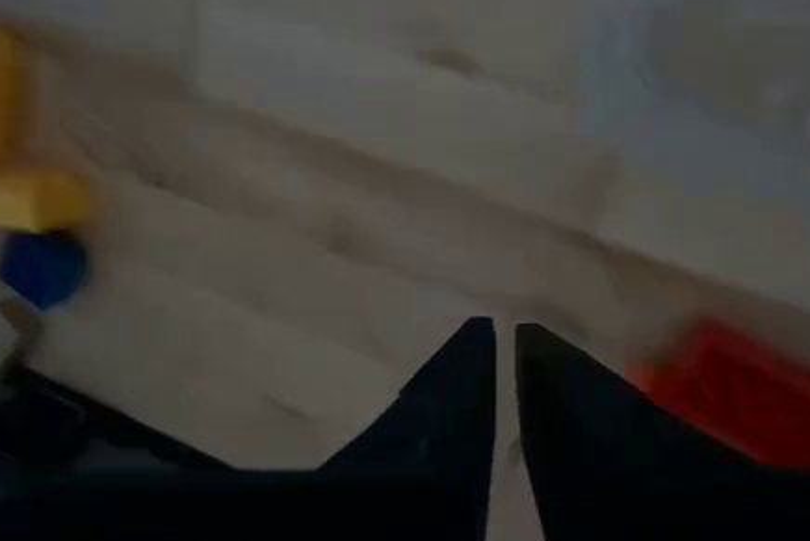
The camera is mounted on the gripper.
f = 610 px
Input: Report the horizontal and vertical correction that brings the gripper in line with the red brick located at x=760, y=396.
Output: About 10.1 cm right and 7.4 cm down.
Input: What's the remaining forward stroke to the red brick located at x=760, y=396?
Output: 8.6 cm along the approach axis.
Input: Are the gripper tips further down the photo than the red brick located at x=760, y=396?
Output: No.
